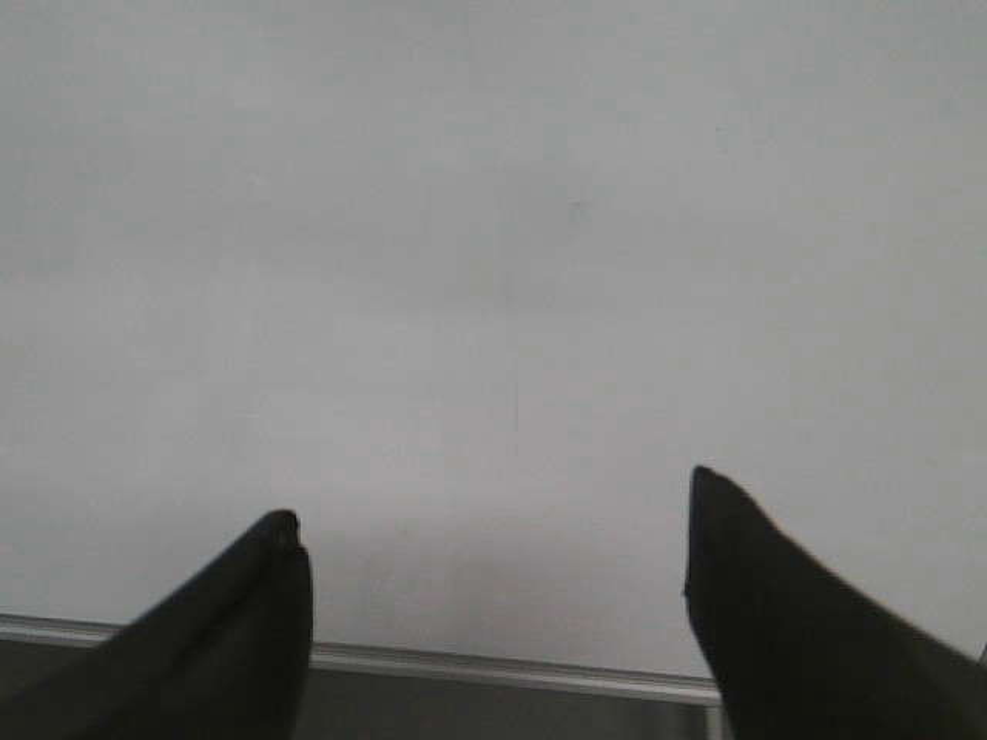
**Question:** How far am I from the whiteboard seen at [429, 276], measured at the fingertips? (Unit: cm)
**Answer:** 20.0 cm.

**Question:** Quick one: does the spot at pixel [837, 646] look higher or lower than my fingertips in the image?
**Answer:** Lower.

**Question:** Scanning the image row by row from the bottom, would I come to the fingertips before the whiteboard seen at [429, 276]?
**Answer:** Yes.

